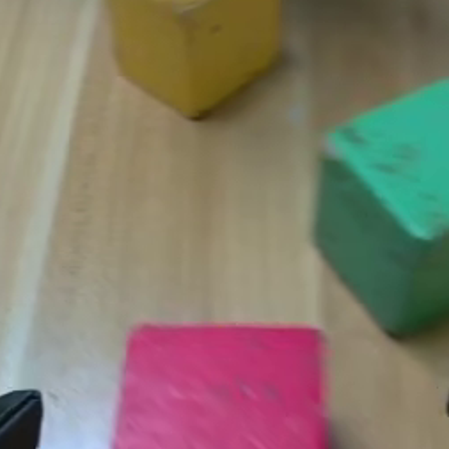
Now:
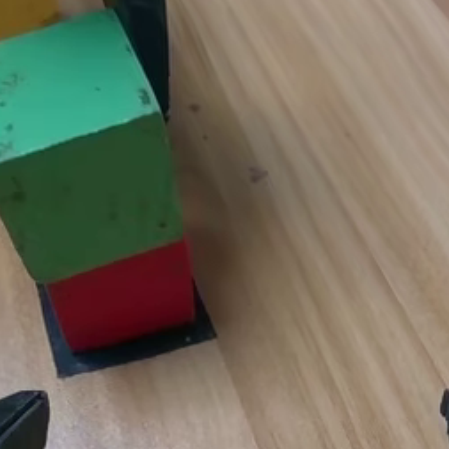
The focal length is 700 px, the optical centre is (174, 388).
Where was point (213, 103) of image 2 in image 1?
hidden
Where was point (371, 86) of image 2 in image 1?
out of view
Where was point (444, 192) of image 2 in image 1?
out of view
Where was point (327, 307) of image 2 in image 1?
out of view
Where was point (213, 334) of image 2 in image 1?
out of view
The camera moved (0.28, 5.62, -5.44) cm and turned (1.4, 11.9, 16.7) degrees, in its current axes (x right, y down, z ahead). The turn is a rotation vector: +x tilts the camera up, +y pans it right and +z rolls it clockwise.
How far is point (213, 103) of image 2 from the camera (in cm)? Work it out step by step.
Same point in image 1: hidden, so can't triangulate
Depth by eye ≈ 25.4 cm
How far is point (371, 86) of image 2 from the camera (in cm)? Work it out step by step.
Same point in image 1: out of view, so can't triangulate
Depth by eye ≈ 25.4 cm
